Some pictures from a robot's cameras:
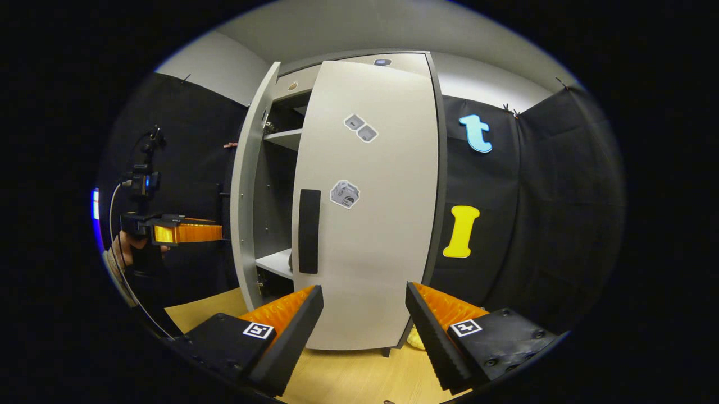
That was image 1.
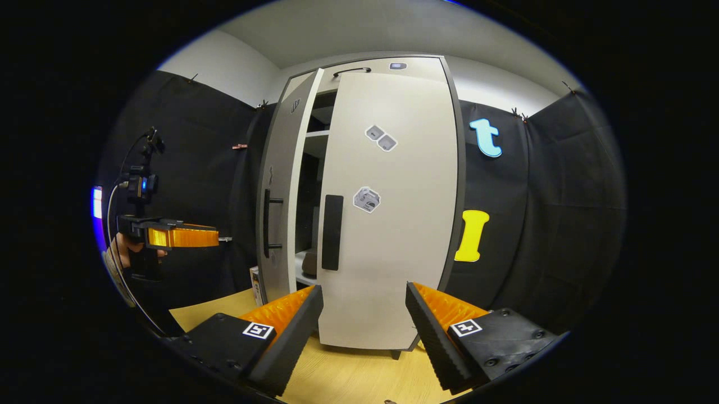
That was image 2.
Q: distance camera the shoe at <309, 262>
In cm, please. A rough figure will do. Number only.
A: 47
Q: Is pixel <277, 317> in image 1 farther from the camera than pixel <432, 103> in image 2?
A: No
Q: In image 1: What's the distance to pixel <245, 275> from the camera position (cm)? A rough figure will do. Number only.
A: 42
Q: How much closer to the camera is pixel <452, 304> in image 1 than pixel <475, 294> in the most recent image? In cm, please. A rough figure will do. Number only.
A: 73
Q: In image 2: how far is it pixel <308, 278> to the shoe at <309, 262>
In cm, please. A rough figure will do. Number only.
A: 5
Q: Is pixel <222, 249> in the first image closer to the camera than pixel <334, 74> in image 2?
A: No
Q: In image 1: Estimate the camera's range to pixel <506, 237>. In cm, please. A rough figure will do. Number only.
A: 77
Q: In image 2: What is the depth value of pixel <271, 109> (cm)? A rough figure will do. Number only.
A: 101
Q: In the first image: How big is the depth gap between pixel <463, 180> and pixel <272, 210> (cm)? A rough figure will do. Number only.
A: 28
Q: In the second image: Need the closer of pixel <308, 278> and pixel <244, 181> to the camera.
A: pixel <308, 278>
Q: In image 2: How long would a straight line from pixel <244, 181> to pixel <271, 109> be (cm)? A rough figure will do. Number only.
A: 64
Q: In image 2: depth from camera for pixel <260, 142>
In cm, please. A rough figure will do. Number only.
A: 101
